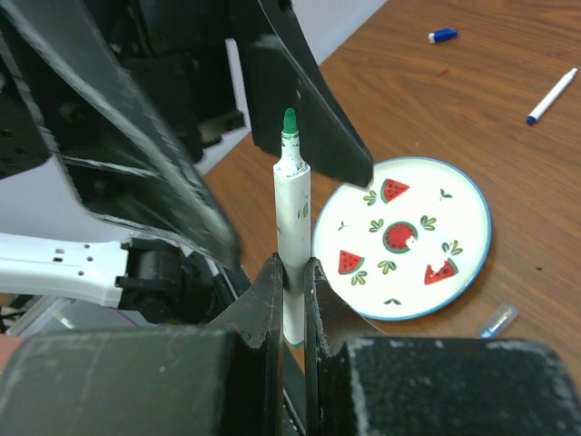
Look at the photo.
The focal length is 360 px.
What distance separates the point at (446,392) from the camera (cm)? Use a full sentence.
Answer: By my estimate, the point at (446,392) is 3.1 cm from the camera.
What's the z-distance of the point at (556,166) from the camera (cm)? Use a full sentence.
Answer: The photo places the point at (556,166) at a depth of 37.5 cm.
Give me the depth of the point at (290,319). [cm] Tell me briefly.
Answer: The point at (290,319) sits 14.5 cm from the camera.
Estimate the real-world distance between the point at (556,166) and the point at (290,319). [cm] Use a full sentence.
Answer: Measured in 3D, the distance from the point at (556,166) to the point at (290,319) is 37.4 cm.
